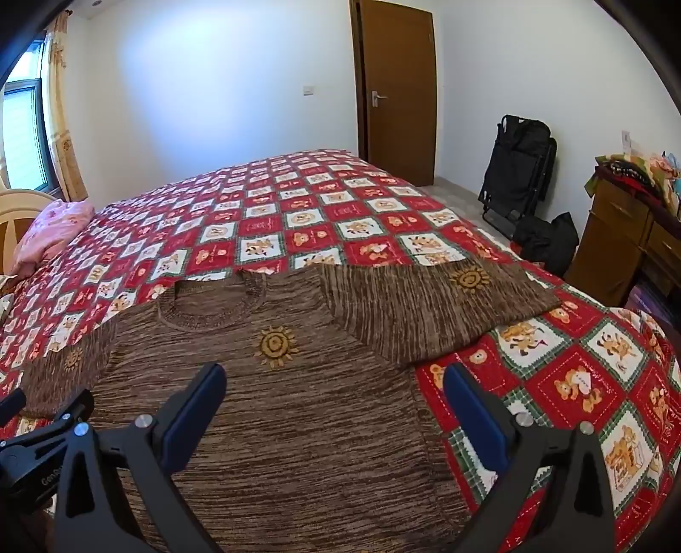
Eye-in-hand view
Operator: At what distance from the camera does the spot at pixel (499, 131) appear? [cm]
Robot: 134 cm
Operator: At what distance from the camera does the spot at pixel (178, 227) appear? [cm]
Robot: 56 cm
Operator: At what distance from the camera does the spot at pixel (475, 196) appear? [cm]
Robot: 192 cm
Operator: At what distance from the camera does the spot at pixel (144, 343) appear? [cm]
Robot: 27 cm
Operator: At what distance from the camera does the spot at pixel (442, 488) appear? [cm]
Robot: 14 cm
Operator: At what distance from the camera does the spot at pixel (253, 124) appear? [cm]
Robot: 166 cm
